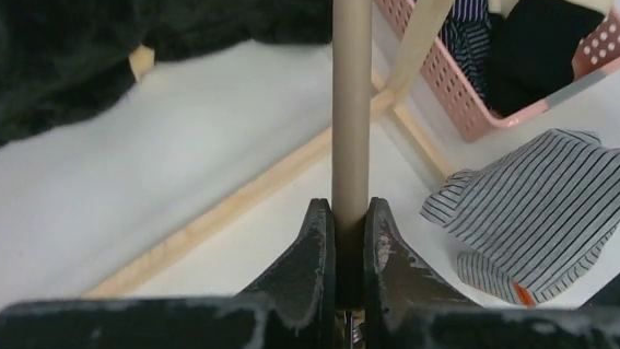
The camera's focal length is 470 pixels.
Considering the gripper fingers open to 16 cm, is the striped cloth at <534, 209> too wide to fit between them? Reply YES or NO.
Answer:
NO.
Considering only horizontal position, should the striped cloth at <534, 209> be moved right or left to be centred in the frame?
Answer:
Left.
